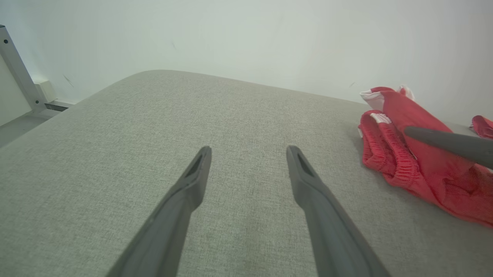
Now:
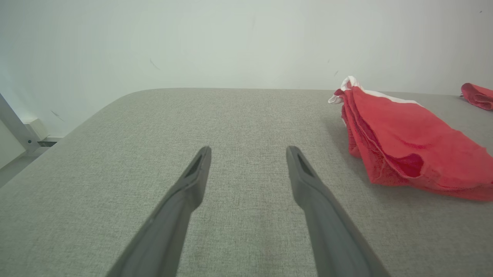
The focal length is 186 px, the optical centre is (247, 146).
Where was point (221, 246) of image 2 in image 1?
[232, 231]
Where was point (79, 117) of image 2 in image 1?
[91, 86]
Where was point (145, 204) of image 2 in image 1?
[160, 180]
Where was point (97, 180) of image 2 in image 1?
[113, 149]
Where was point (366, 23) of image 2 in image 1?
[392, 40]
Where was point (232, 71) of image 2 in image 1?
[251, 66]
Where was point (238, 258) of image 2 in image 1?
[248, 245]
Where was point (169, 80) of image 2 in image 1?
[187, 64]
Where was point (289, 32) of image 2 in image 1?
[314, 36]
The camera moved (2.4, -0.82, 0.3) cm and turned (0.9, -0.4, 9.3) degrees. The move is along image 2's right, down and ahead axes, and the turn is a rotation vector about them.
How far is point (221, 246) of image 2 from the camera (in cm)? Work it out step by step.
In image 1: (232, 231)
Lens distortion: small
With the camera's turn undone = (232, 231) rotated by (-0.9, 0.4, -9.3) degrees = (247, 236)
Parallax in x = 247 - 221 = 26 px
Pixels from centre = 247 - 247 = 0 px
Depth = (focal length × move right - pixels from centre × move ahead) / parallax = (186 × 2.4 - 0 × 0.3) / 26 = (446.4 - 0) / 26 = 446.4 / 26 = 17.2 cm
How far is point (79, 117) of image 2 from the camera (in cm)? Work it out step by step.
In image 1: (91, 86)
Lens distortion: too large to triangulate
Depth by eye ≈ 71.1 cm
